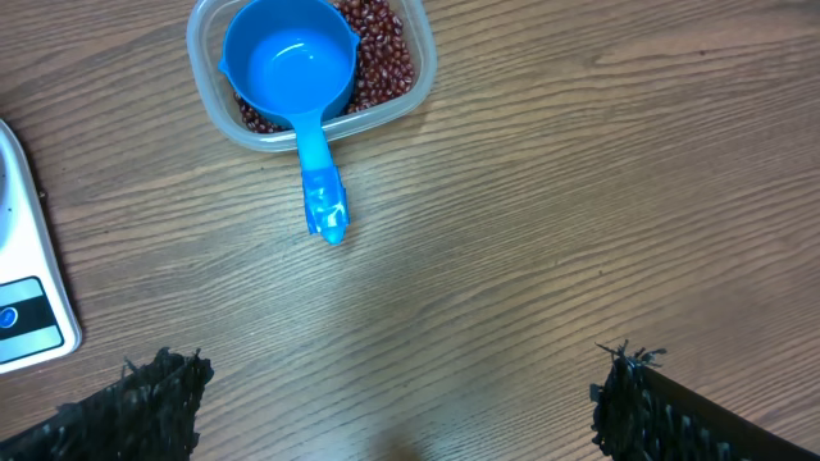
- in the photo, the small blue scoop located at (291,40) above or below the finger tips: Above
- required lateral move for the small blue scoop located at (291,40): Left
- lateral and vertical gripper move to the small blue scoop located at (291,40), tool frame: 0.090 meters left, 0.071 meters up
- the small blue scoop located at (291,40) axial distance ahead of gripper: 0.277 meters
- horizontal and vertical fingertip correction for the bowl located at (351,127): 0.039 meters left, 0.015 meters up
